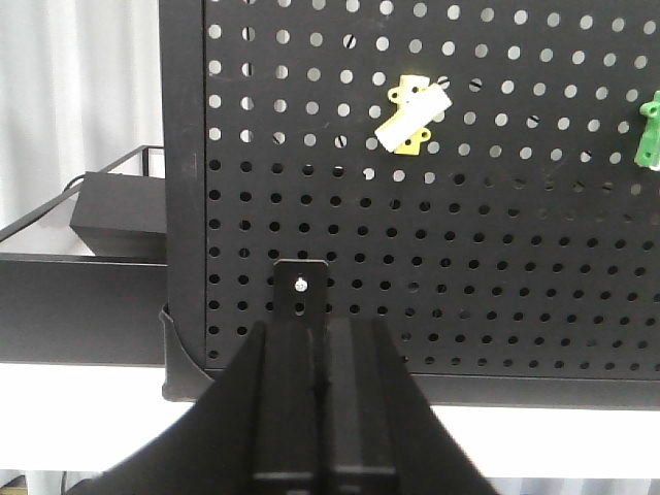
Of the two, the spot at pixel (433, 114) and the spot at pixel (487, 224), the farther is the spot at pixel (487, 224).
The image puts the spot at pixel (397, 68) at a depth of twenty-five centimetres.
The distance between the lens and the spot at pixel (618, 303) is twenty-nine centimetres.
